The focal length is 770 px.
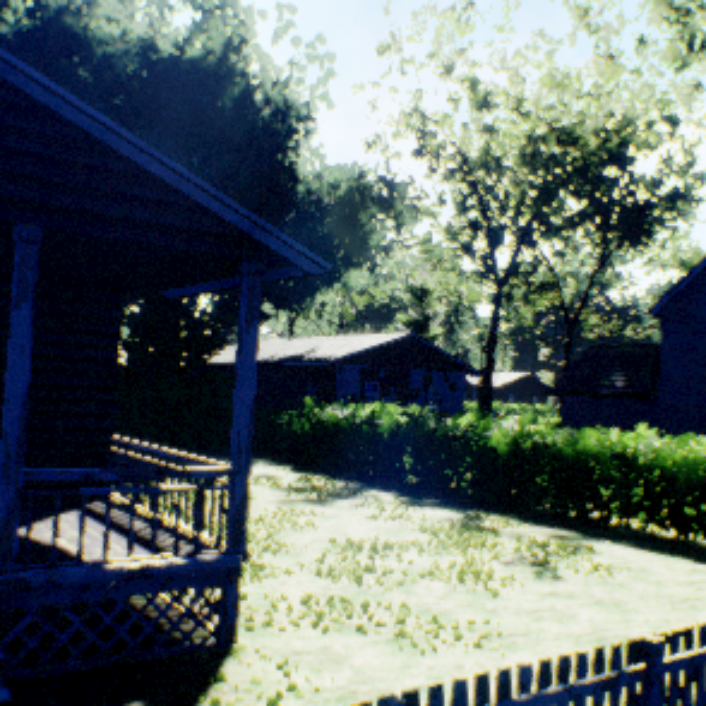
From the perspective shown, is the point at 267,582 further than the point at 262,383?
No

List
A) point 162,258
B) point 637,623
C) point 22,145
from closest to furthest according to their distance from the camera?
point 22,145, point 162,258, point 637,623

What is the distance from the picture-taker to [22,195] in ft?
24.8

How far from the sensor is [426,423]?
80.0 ft

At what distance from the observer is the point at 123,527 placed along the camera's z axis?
10.5 m

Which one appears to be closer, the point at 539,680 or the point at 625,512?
the point at 539,680

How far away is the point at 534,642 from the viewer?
9.61 m

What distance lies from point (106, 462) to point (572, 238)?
4667 cm

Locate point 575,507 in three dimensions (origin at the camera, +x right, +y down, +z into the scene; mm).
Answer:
(5636, 3964, 19475)

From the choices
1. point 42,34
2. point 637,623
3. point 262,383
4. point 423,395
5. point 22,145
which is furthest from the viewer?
point 262,383

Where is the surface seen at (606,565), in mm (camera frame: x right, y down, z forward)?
(4755, 4015, 14390)

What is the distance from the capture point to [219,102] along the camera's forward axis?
41.9 meters

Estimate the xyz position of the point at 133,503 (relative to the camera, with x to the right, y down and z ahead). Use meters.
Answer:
(-2.37, 1.62, 8.25)

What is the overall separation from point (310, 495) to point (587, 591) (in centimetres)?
1038

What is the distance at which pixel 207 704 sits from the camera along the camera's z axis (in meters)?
7.23

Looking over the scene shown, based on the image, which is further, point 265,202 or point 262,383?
point 262,383

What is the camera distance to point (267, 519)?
56.7ft

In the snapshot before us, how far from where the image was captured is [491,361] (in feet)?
171

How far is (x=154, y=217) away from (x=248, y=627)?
5070 millimetres

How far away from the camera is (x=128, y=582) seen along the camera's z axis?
8230 millimetres

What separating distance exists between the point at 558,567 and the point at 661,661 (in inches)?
329

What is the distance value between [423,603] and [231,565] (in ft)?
11.9

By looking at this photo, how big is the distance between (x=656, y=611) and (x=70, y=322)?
10.2m
